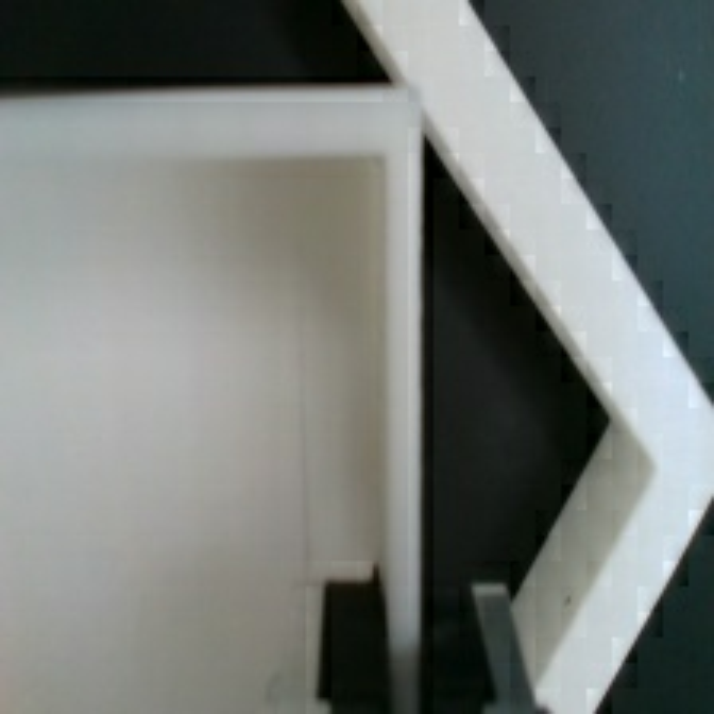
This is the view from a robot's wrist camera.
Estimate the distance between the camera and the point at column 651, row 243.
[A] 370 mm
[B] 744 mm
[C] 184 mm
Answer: [C]
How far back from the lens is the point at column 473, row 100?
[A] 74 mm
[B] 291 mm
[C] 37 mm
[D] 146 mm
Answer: [D]
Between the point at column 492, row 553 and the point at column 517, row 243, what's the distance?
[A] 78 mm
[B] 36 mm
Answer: [A]
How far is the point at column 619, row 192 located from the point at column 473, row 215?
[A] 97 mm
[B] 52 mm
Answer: [B]
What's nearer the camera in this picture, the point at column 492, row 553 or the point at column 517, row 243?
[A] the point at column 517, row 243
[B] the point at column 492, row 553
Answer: [A]
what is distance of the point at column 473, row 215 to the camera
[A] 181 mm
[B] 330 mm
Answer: [A]
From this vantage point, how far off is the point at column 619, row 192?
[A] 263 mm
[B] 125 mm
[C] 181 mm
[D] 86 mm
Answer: [C]
